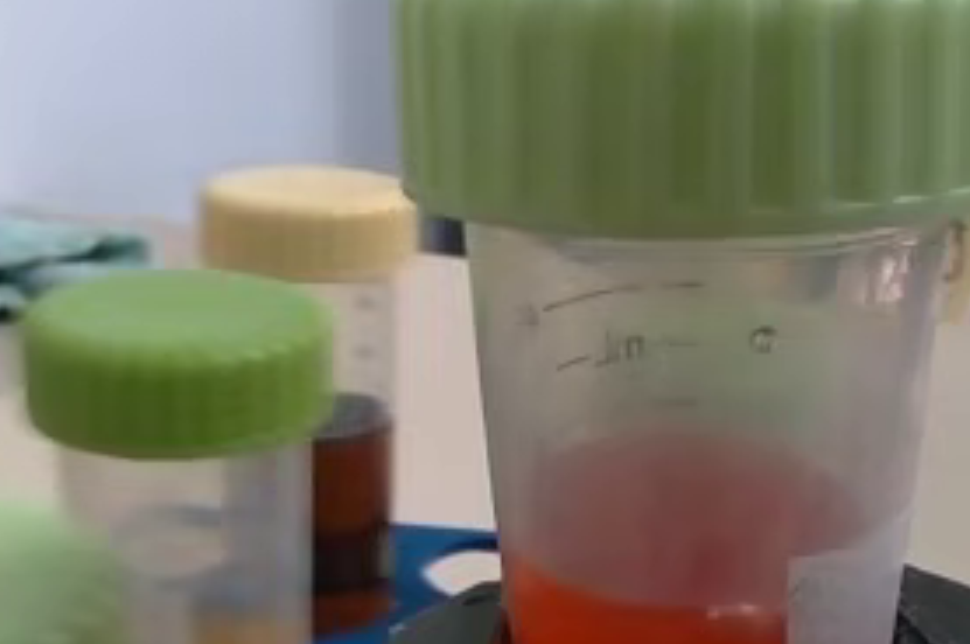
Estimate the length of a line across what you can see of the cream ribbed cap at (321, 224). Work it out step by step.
Physical size ≈ 3.3 cm
Edges: (201, 224), (414, 224)
Size in the image = 414 - 201 = 213 px
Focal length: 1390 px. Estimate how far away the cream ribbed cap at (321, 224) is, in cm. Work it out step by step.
Distance from the camera = focal length × physical size / size in the image = 1390 × 3.3 / 213 = 21.5 cm
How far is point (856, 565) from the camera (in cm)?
7.6
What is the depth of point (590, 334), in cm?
7.3
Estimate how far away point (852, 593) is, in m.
0.077
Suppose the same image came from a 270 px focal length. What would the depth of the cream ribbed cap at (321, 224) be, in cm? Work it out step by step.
Distance from the camera = focal length × physical size / size in the image = 270 × 3.3 / 213 = 4.2 cm
